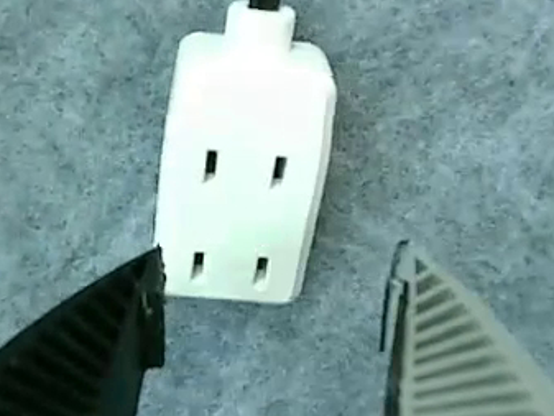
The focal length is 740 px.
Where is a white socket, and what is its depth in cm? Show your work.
Position in the image: (247, 160)
Endpoints: (227, 298), (263, 12)
Apparent span = sqrt((263 - 227)^2 + (298 - 12)^2) = 288 px
Actual span ≈ 5.4 cm
Distance from the camera = focal length * actual span / apparent span = 740 * 5.4 / 288 = 13.9 cm
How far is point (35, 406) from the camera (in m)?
0.093
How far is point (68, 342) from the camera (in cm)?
10.6
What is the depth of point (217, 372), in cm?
17.1
